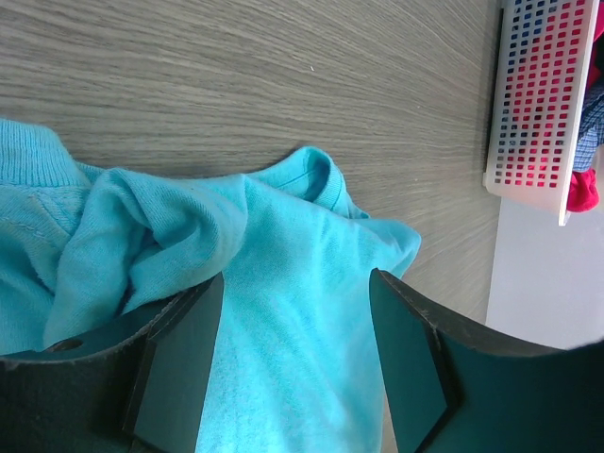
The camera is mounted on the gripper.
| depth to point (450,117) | 39.0cm |
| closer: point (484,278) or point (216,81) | point (216,81) |
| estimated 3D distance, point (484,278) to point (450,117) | 37.0cm |
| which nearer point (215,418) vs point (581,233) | point (215,418) |
